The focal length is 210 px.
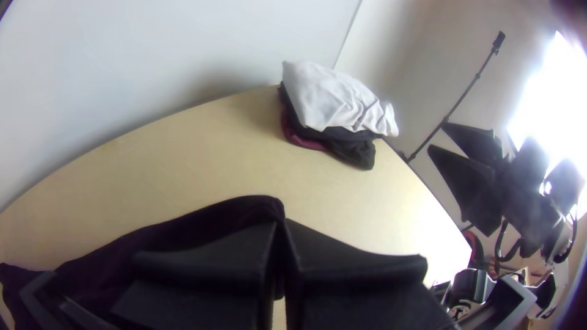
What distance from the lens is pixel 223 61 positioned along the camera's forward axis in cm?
54.4

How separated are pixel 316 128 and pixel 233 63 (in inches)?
13.91

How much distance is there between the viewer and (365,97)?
47.7 centimetres

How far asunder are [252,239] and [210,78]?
1.975 ft

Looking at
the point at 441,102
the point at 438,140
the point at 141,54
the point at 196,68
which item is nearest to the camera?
the point at 141,54

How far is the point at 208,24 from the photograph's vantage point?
41.8 cm

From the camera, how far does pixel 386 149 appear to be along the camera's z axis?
0.528 meters

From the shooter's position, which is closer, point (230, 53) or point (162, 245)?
point (162, 245)

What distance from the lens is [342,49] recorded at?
2.694 ft

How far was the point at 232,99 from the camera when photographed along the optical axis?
505 millimetres

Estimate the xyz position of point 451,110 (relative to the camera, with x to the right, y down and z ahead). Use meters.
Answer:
(0.906, -0.305, 0.799)

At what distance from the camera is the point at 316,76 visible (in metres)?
0.443

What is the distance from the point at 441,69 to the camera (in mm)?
1079

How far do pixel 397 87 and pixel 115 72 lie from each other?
1.806 meters

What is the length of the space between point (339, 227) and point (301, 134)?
0.206 meters

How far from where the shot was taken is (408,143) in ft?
5.060

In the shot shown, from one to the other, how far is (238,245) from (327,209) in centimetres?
33.4

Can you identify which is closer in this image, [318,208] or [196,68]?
[318,208]

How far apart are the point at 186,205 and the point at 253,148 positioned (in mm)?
175

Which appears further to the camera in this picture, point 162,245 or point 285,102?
point 285,102

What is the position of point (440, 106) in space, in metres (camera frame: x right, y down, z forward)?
(1.228, -0.474, 1.204)

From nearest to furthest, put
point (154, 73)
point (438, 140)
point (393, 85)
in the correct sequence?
point (154, 73), point (438, 140), point (393, 85)

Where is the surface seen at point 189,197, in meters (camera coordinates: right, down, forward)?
(-0.151, 0.047, 0.332)
